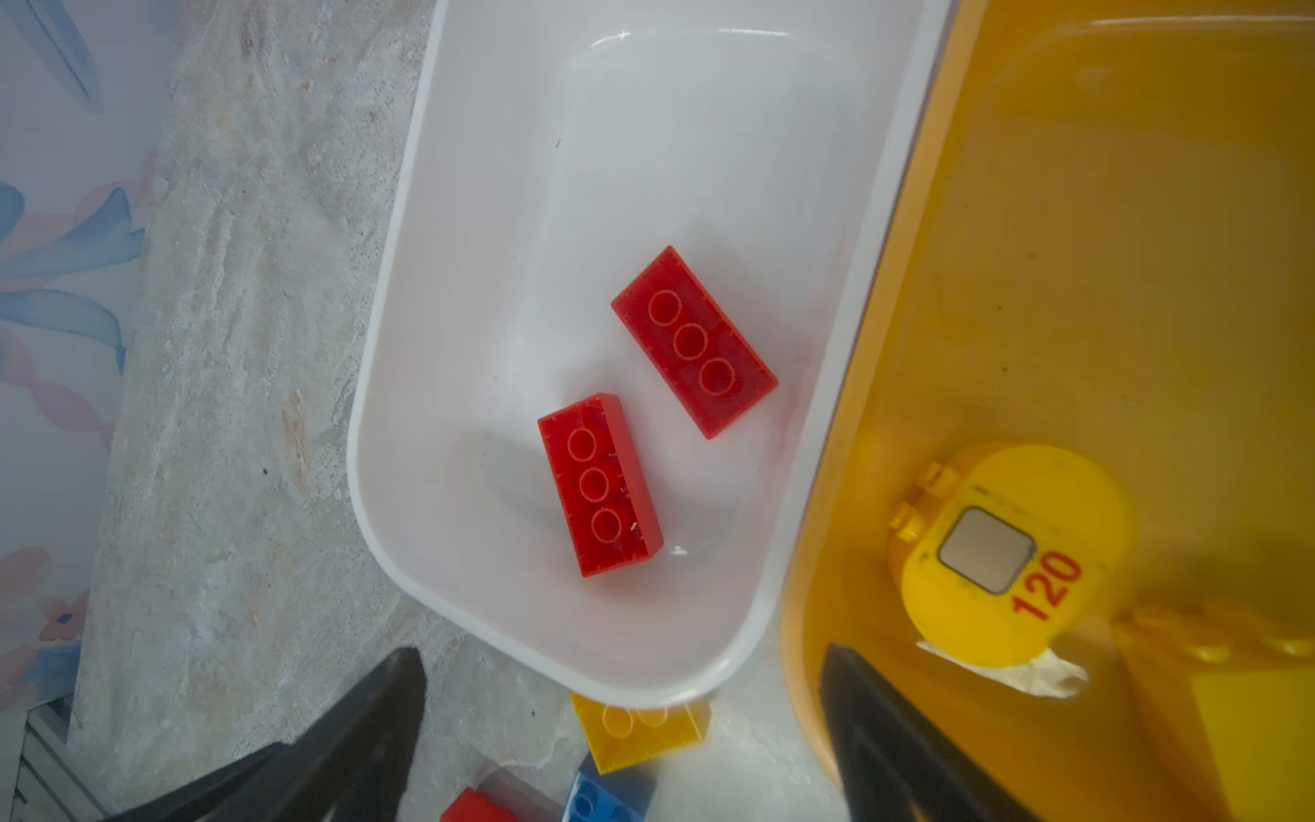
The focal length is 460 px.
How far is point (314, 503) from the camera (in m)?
0.279
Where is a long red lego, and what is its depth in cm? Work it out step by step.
Location: (586, 432)
Edges: (559, 495), (641, 471)
Apparent size = sqrt((641 - 559)^2 + (495 - 471)^2) = 85 px
True size ≈ 3.6 cm
Depth = focal length * true size / apparent size = 460 * 3.6 / 85 = 19.5 cm
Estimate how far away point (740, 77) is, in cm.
18.7
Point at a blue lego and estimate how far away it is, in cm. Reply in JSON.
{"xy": [614, 797], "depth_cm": 18.8}
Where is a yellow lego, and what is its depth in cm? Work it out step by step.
Location: (632, 738)
Edges: (584, 733), (702, 739)
Apparent size = sqrt((702 - 584)^2 + (739 - 733)^2) = 118 px
True size ≈ 4.9 cm
Depth = focal length * true size / apparent size = 460 * 4.9 / 118 = 19.1 cm
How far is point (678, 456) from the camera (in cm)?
19.8
